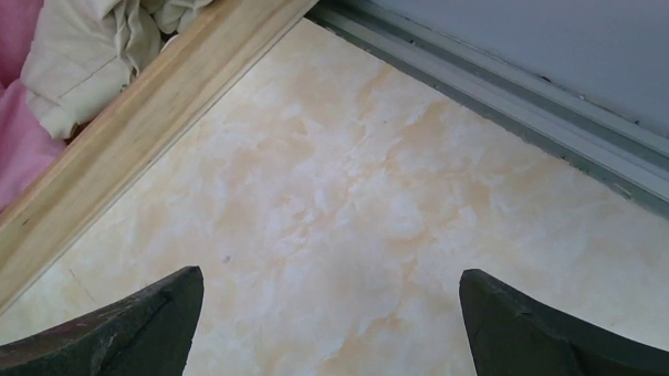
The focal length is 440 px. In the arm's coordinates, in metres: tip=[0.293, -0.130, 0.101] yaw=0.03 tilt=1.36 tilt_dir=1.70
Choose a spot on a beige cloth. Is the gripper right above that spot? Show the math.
Beige cloth: at (103, 20)
Going straight down, the gripper lands at: (403, 334)
Offset right in the image ≈ -0.180 m
Offset up in the image ≈ 0.220 m
Image right, in the arm's axes = (cos(yaw), sin(yaw)) = (cos(0.03), sin(0.03)) = (1.000, 0.030)
Image up, in the arm's axes = (-sin(yaw), cos(yaw)) = (-0.030, 1.000)
Move = offset right × image right + offset up × image up = -0.180 × (1.000, 0.030) + 0.220 × (-0.030, 1.000) = (-0.187, 0.215) m
Goal = tip + move = (0.293, -0.130) + (-0.187, 0.215) = (0.106, 0.085) m
Length of the move = √((-0.187)² + 0.215²) = 0.285 m
Lined up (within 0.02 m)? 0.285 ≥ 0.02, so no
